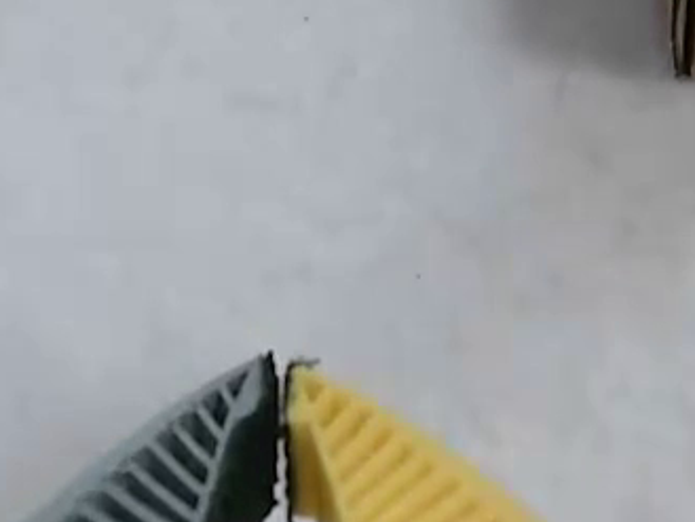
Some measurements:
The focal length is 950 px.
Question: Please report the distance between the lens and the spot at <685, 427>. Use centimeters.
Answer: Roughly 17.6 cm.

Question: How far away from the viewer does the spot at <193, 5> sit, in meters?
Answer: I'd estimate 0.253 m.

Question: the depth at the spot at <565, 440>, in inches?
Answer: It's roughly 7.1 in from the lens.

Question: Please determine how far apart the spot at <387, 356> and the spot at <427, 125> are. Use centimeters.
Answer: The distance is about 5.7 cm.

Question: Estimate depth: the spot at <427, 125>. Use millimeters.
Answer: Maybe 219 mm.

